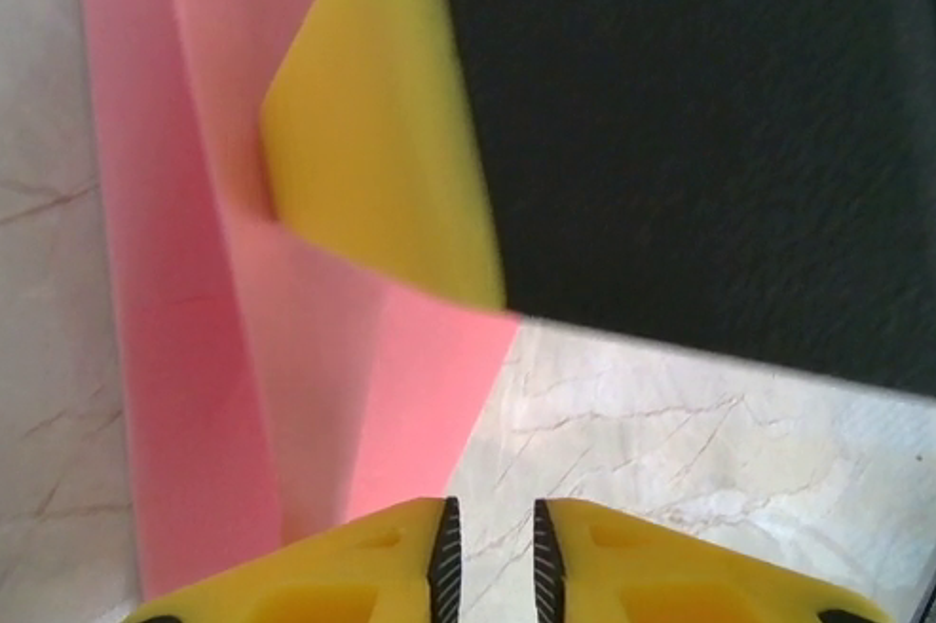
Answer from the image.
The pink paper sheet at column 304, row 394 is at a depth of 5 in.
